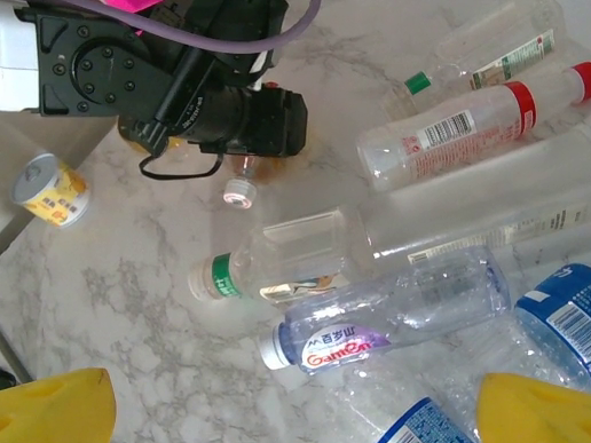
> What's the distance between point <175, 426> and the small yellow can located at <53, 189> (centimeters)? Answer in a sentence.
My estimate is 32.8 cm.
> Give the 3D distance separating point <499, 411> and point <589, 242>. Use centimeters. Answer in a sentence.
I'd say 30.5 cm.
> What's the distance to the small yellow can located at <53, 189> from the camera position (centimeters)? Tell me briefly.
Estimated at 54.2 cm.
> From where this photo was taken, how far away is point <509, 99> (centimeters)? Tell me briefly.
Roughly 36.2 cm.
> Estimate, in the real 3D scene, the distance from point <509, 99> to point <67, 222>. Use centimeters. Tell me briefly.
52.5 cm or so.
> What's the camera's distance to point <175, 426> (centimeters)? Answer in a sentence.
Point <175, 426> sits about 38.5 cm away.
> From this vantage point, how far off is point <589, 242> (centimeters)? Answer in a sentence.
It's 33.1 cm away.
